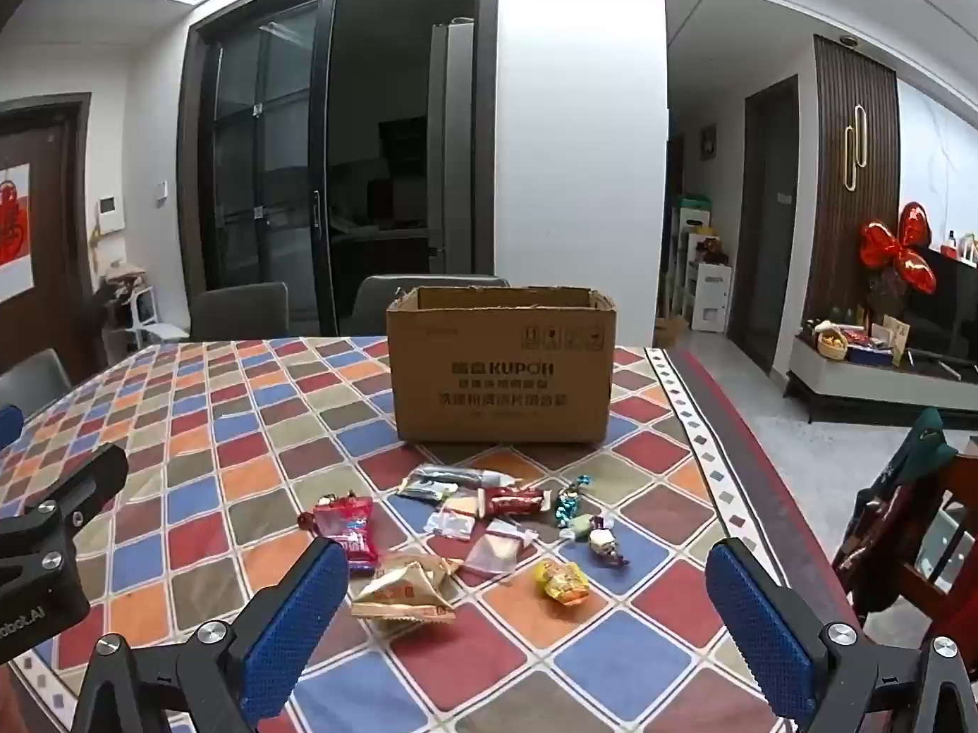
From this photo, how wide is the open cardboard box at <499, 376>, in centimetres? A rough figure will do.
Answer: 23 centimetres
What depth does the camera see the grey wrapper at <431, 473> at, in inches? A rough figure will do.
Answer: 16 inches
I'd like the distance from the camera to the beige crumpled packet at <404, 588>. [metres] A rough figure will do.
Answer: 0.26 metres
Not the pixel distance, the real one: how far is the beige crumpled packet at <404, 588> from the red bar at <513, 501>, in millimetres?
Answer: 136 millimetres
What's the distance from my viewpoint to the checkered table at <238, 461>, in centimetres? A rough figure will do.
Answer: 43 centimetres
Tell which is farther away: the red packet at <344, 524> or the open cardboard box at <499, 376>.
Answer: The open cardboard box
